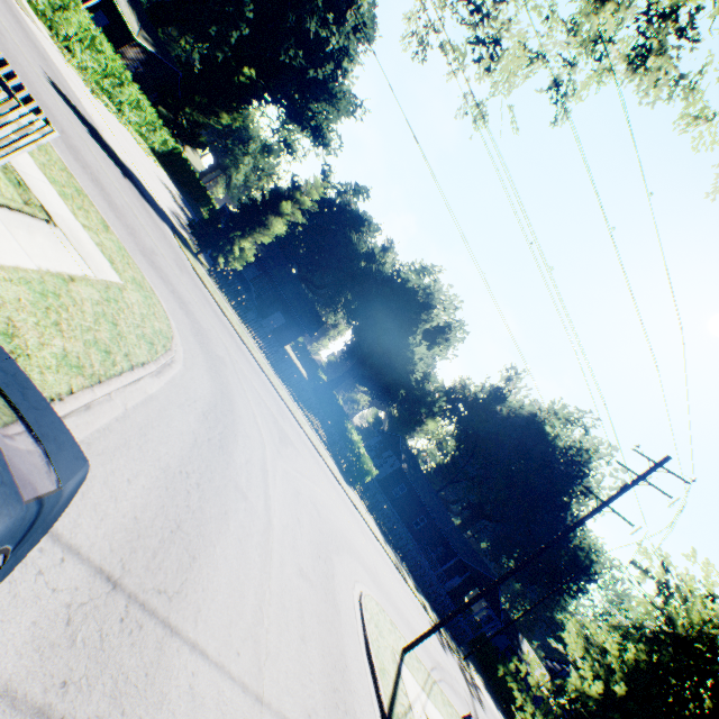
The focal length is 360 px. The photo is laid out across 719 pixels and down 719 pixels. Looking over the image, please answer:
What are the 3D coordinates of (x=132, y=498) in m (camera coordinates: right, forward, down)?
(-2.93, 4.63, 1.79)

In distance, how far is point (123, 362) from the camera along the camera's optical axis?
20.3 feet

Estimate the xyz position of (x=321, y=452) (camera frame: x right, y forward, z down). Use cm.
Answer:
(-230, 2198, 567)

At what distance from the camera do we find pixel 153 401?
6.62 m

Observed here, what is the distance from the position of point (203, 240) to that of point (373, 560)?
20.0 meters

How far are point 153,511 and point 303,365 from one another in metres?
62.2

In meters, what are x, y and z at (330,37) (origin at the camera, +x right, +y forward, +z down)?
(-3.19, 39.97, -35.78)

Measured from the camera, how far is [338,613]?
9.02m

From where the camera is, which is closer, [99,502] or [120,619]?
[120,619]

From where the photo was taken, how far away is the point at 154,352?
7652mm

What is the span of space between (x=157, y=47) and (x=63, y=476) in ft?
154

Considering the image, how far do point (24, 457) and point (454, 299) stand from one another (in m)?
42.3

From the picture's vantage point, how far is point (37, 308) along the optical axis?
4.91 m

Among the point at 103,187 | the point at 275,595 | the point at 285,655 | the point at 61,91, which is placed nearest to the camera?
the point at 285,655

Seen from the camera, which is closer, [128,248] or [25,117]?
[25,117]

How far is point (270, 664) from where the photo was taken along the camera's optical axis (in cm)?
524

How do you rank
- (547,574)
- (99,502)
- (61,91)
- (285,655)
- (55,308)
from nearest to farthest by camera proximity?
(99,502)
(55,308)
(285,655)
(61,91)
(547,574)

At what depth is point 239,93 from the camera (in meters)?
41.4

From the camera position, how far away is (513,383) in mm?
66250

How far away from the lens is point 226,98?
41281mm

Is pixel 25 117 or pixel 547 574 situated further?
pixel 547 574

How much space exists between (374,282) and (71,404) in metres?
42.9

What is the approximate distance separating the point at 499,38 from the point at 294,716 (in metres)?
14.3
